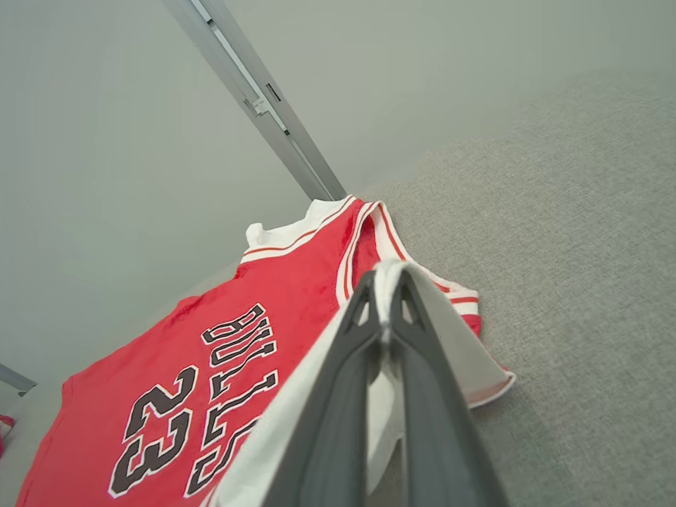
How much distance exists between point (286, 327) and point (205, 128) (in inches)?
20.97

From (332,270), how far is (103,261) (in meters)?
0.728

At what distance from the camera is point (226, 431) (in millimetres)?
244

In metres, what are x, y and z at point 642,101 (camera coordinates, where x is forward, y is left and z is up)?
(0.275, -0.268, 0.135)

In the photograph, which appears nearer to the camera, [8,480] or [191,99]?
[8,480]

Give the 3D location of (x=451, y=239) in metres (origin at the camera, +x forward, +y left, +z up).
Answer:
(0.266, -0.090, 0.011)

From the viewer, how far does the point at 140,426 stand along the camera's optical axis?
30.4cm

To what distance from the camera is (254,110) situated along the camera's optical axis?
2.187ft

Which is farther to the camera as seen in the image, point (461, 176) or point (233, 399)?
point (461, 176)

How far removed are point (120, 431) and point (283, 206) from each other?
20.76 inches

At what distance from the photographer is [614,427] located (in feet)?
0.440

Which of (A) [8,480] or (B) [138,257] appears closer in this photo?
(A) [8,480]

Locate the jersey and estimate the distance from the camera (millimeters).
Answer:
[203, 367], 310 millimeters

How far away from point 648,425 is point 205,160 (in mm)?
745

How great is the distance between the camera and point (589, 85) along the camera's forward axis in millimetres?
344

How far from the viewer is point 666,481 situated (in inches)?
4.52

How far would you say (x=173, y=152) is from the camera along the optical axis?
0.700 metres

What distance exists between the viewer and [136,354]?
40.9cm
